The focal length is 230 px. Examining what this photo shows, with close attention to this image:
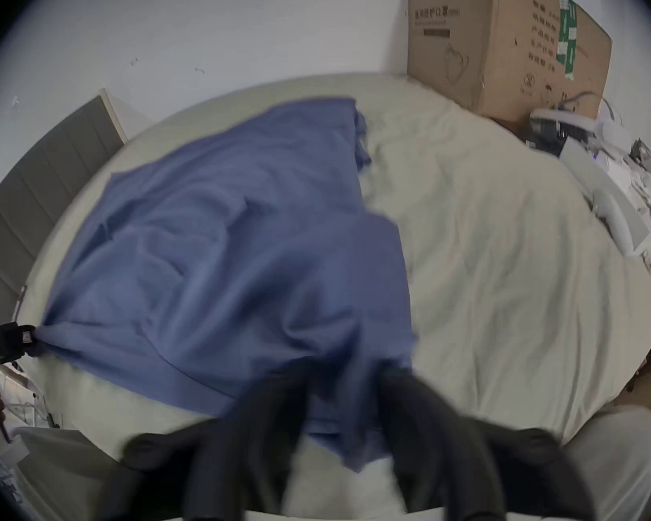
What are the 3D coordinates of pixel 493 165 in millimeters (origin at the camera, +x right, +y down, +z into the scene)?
(244, -142, 253)

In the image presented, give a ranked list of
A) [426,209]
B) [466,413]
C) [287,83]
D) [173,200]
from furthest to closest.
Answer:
[287,83], [173,200], [426,209], [466,413]

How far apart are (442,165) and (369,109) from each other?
0.770 ft

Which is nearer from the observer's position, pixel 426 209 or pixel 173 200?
pixel 426 209

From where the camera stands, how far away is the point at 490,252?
6.74 inches

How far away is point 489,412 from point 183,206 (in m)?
0.351

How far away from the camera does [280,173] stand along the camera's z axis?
0.784 feet

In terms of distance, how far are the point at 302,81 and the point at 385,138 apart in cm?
65.8

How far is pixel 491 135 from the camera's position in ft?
1.056

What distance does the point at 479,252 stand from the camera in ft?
0.566

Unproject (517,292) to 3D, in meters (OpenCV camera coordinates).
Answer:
(0.163, 0.027, 0.147)

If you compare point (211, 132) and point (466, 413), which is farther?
point (211, 132)

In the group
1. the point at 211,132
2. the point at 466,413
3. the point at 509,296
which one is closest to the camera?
the point at 466,413

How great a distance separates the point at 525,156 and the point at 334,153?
0.361 metres

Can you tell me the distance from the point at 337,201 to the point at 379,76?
84.4 centimetres

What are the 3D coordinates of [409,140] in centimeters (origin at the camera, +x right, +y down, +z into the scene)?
(12.3, -18.0, 29.3)

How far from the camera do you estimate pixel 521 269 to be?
0.516ft

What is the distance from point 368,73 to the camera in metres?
0.733

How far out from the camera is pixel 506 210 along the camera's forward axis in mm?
200

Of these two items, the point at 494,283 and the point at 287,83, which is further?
the point at 287,83

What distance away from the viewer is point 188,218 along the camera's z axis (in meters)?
0.224

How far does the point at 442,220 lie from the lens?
0.646ft

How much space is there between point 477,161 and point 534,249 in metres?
0.161
